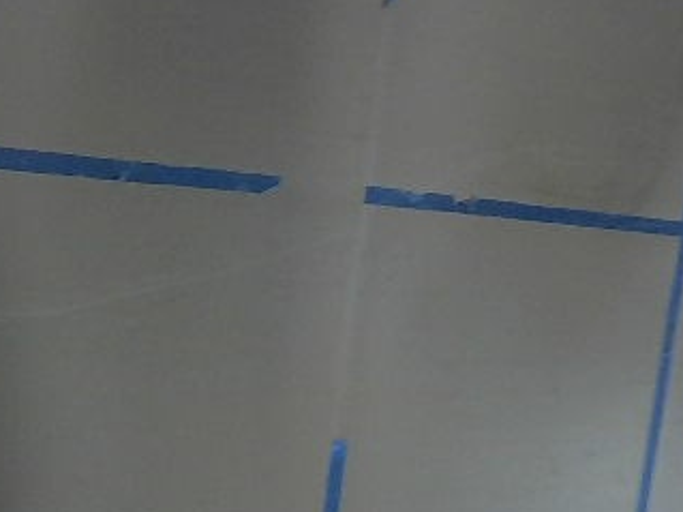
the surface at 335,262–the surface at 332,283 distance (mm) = 12
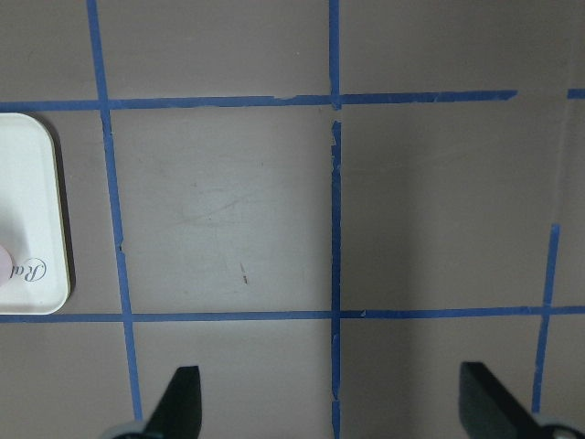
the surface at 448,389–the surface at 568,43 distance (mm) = 403
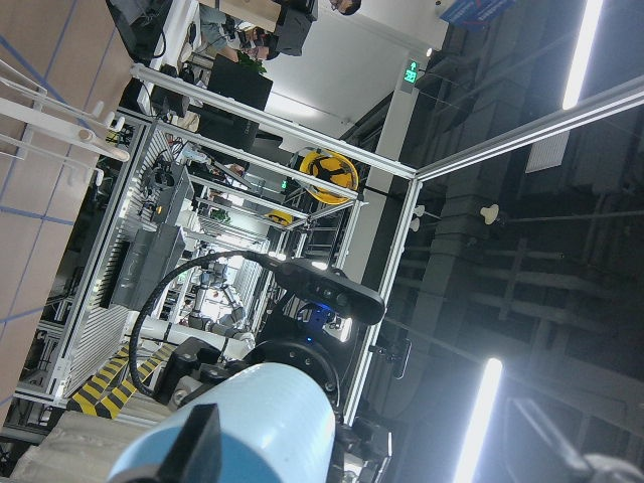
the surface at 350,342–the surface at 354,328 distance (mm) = 12
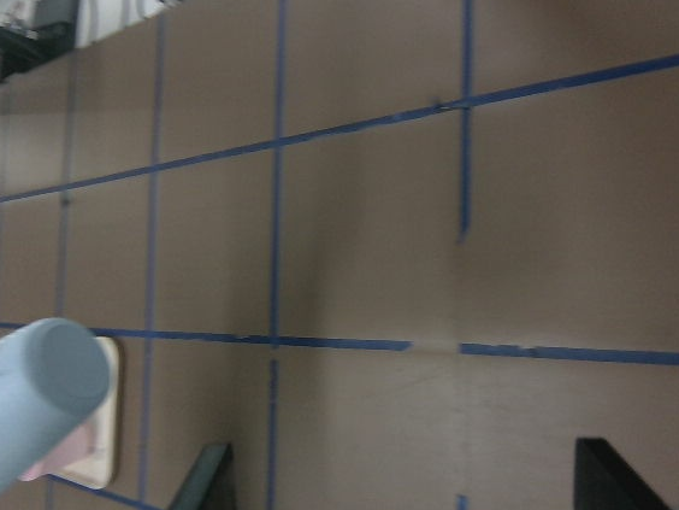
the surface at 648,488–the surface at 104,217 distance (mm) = 903
